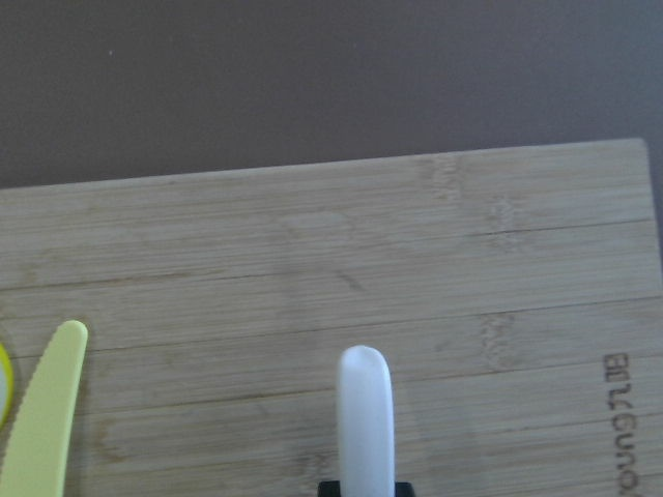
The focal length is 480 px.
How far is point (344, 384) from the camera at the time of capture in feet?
0.47

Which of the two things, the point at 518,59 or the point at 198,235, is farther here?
the point at 518,59

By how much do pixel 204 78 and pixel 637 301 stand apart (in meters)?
0.20

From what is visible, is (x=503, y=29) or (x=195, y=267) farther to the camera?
(x=503, y=29)

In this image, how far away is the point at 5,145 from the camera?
19.7cm

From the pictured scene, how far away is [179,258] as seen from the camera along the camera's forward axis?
0.18 metres

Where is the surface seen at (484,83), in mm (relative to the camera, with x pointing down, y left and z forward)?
(-73, -66, 210)

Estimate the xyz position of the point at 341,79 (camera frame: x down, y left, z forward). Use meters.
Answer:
(-0.074, -0.004, 0.207)

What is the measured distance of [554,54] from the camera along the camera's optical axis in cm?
21.3

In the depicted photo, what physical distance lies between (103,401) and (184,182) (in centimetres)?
8.6

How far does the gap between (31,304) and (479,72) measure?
0.20 metres

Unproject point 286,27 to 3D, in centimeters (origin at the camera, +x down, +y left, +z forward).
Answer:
(-9.7, 2.0, 20.8)

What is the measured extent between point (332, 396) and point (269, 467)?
0.03 metres

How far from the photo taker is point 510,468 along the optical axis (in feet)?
0.60

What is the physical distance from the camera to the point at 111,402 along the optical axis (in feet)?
0.58

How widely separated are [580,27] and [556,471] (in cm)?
18.8

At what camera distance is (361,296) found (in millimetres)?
185

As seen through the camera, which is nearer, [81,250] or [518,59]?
[81,250]

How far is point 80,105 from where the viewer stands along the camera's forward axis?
20.1 cm

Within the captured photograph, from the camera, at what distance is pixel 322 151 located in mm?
204

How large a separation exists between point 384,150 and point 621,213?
0.324 ft
